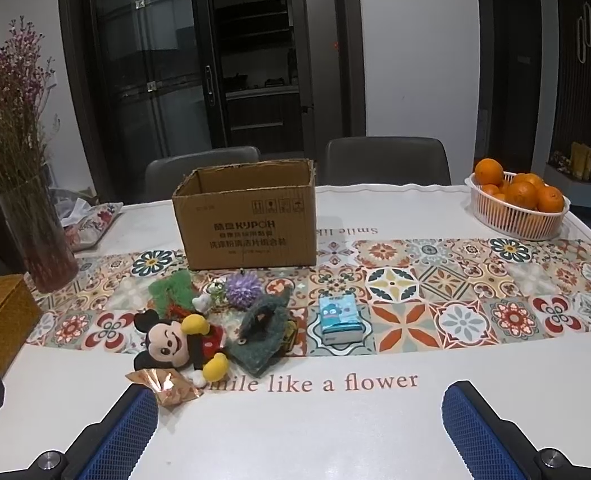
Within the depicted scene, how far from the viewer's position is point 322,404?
1.192ft

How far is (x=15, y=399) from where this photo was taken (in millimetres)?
366

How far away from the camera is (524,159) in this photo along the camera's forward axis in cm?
268.6

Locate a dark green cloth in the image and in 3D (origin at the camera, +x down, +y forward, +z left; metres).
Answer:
(262, 333), at (0.119, 0.428, 0.042)

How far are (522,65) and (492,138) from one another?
834mm

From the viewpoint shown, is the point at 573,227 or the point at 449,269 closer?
the point at 449,269

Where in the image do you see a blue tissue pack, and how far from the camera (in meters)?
[339,324], 0.437 meters

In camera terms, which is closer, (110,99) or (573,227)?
(573,227)

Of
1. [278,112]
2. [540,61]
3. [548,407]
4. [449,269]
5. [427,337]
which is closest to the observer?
[548,407]

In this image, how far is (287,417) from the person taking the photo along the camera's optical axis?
1.153 feet

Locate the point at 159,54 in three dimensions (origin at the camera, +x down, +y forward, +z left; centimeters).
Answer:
(-102.6, 158.4, 72.2)

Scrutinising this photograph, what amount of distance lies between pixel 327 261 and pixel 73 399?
0.480 m

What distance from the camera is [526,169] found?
8.858 ft

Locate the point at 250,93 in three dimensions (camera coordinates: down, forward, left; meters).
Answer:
(-1.558, 3.412, 0.465)

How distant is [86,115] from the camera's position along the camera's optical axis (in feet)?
5.381

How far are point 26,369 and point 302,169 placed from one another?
62.9 centimetres

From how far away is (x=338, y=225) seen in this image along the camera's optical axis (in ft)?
2.403

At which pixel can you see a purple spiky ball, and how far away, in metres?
(241, 289), 0.498 metres

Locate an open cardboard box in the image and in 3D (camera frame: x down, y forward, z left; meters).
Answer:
[249,224], at (-0.027, 0.570, 0.076)

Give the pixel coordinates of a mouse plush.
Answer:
[180,339]

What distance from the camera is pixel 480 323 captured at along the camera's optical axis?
0.448 m

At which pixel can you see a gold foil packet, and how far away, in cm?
(163, 387), 35.8 cm

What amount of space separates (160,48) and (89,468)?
1.985 m
